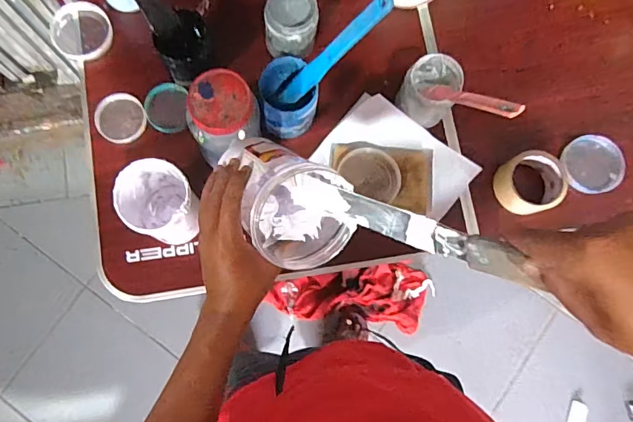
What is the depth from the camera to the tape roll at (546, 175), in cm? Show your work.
Edges: (492, 184), (568, 184)
Real size parallel to the image plane: about 11.8 cm
Apparent size = 568 - 492 = 76 px
Focal length: about 450 px
Depth = focal length * real size / apparent size = 450 * 11.8 / 76 = 69.9 cm
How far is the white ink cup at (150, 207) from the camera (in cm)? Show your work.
Edges: (160, 159), (160, 242)
Real size parallel to the image plane: about 12.1 cm
Apparent size = 242 - 159 = 83 px
Depth = focal length * real size / apparent size = 450 * 12.1 / 83 = 65.6 cm
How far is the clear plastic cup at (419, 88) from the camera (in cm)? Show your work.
Edges: (453, 59), (408, 116)
Real size parallel to the image plane: about 11.4 cm
Apparent size = sqrt((453 - 408)^2 + (116 - 59)^2) = 73 px
Depth = focal length * real size / apparent size = 450 * 11.4 / 73 = 70.3 cm
